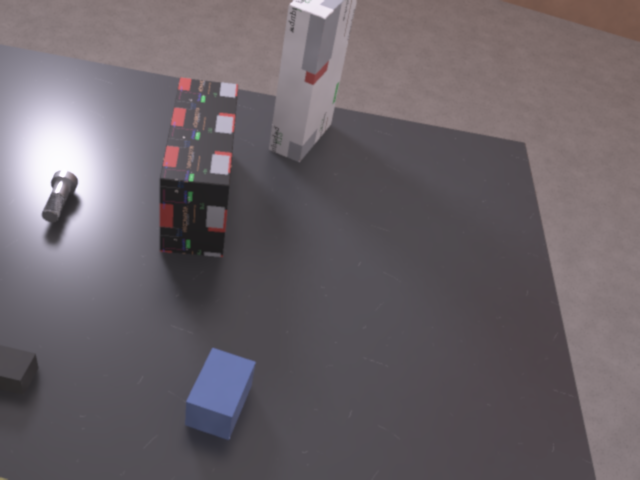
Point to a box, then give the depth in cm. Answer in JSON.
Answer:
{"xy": [198, 168], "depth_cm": 61.6}

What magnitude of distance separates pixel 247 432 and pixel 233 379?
45 mm

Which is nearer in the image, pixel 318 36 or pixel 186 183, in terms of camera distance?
pixel 186 183

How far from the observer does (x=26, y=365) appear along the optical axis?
0.534 meters

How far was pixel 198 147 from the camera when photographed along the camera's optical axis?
63.6cm

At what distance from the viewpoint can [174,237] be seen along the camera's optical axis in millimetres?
650

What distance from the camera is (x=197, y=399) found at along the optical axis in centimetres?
52.1

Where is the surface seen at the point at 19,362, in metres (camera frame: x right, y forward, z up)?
(-0.230, 0.534, -0.094)

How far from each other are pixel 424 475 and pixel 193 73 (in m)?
2.056

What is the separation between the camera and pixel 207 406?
518 mm

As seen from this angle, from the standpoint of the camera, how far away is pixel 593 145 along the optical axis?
247.5cm

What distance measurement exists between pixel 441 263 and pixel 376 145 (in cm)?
19.4

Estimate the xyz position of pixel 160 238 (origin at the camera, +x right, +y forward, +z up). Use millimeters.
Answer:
(-148, 650, 1)

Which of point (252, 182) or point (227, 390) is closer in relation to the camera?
point (227, 390)

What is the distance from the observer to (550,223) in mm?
2128

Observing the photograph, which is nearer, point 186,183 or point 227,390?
point 227,390

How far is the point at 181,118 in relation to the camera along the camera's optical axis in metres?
0.663

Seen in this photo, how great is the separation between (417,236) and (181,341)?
0.910 ft
